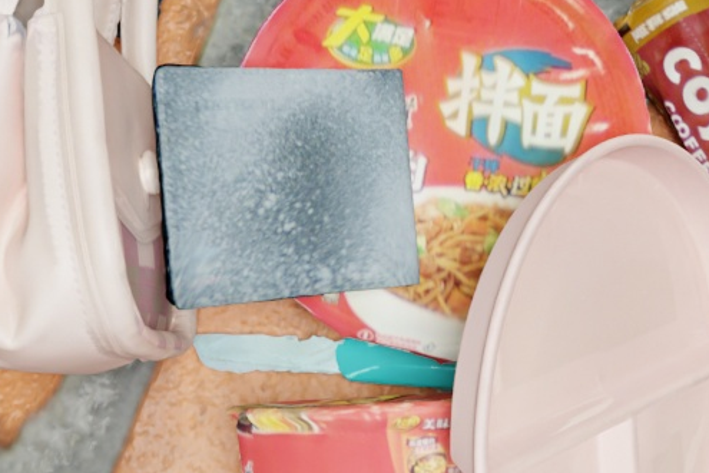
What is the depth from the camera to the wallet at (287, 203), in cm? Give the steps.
Edges: (160, 188), (412, 188)
True size parallel to the image plane ~ 10.5 cm
Size in pixels = 412 - 160 = 252 px
Focal length ~ 1310 px
Depth = focal length * true size / size in pixels = 1310 * 10.5 / 252 = 54.6 cm
